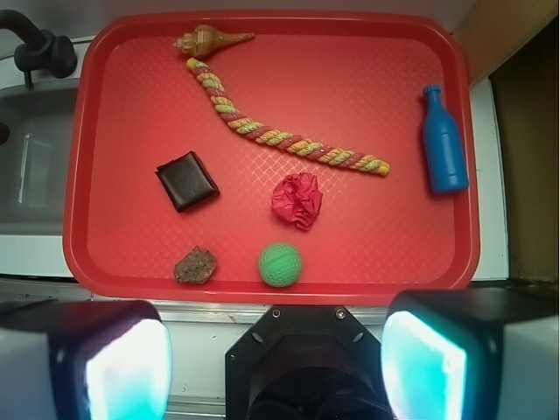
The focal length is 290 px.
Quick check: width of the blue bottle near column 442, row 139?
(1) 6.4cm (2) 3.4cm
(2)
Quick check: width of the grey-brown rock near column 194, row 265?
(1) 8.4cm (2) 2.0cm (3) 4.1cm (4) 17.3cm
(3)
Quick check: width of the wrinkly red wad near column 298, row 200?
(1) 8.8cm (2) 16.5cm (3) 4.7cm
(3)
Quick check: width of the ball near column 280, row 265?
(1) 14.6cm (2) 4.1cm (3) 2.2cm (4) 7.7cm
(2)
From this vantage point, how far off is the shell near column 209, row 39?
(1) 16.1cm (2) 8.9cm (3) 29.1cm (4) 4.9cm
(3)
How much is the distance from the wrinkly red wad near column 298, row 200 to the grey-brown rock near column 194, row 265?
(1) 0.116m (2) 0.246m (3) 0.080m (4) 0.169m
(1)
